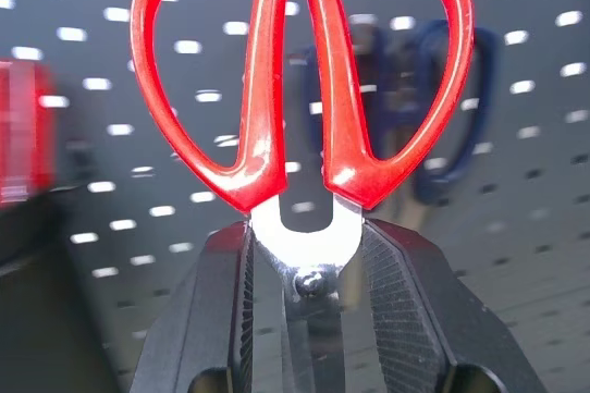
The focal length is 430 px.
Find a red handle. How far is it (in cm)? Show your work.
Pixel: (355, 175)
Opposite edges: (136, 71), (467, 71)
Apparent size = 467 - 136 = 331 px
Real size: about 7.5 cm
Depth = focal length * real size / apparent size = 430 * 7.5 / 331 = 9.7 cm
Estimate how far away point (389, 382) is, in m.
0.080
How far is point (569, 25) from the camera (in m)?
0.181
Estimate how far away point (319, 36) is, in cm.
9.7
